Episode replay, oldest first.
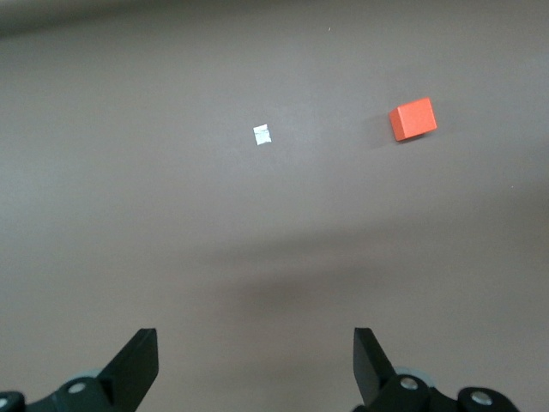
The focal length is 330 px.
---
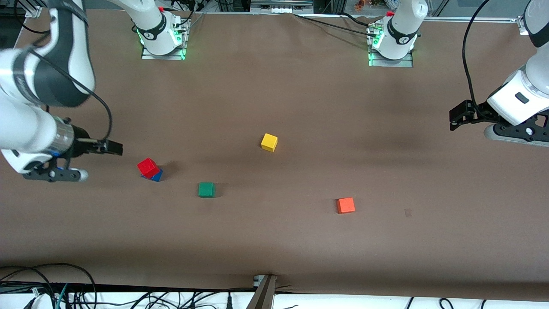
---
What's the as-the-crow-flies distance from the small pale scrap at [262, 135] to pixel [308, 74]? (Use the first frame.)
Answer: Approx. 125 mm
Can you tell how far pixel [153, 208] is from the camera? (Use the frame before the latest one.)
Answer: Approx. 578 mm
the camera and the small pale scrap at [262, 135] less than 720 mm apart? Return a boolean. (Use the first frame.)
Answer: True
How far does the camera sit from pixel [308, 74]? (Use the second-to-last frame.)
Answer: Approx. 542 mm
